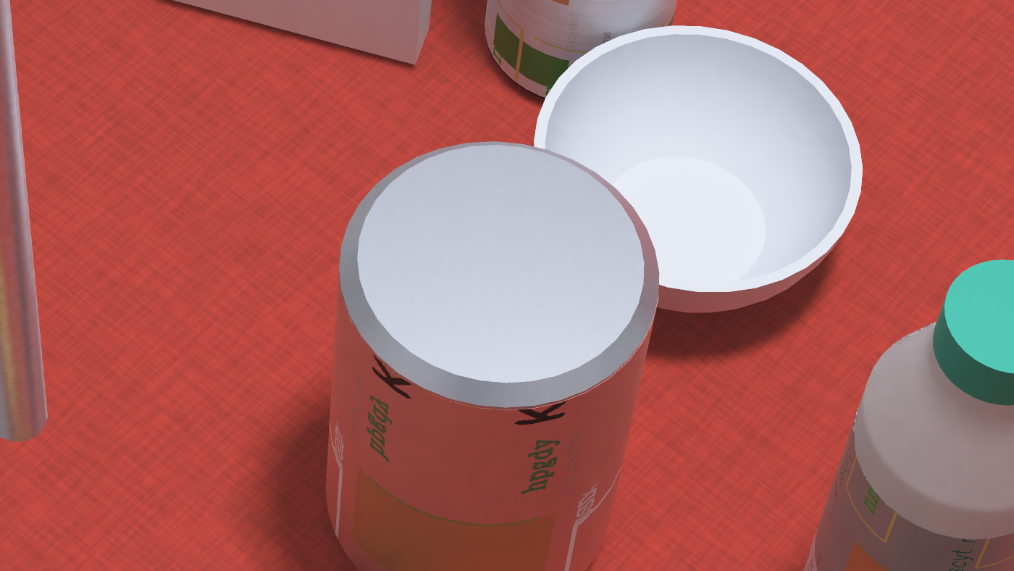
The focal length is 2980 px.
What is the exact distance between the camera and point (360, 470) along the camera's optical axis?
2.351ft

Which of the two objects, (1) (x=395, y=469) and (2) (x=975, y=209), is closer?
(1) (x=395, y=469)

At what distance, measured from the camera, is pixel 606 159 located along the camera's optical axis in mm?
828

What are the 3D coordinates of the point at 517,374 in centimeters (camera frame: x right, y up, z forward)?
(0.2, -2.0, 66.5)

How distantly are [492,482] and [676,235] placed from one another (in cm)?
15.0

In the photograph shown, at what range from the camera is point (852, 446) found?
69.8 centimetres

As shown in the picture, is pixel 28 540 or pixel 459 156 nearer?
pixel 459 156

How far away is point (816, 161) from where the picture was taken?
0.818 meters

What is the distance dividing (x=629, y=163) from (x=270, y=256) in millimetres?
104

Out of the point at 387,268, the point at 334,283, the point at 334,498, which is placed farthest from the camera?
the point at 334,283

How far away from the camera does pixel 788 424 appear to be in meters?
0.794

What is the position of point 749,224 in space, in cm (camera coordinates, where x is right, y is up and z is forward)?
(6.7, 1.7, 82.5)

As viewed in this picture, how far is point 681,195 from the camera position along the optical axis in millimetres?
829

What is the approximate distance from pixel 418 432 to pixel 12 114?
0.696 ft

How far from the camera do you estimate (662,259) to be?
0.816 m

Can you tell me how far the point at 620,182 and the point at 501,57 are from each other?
0.167ft

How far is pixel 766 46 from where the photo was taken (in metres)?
0.820

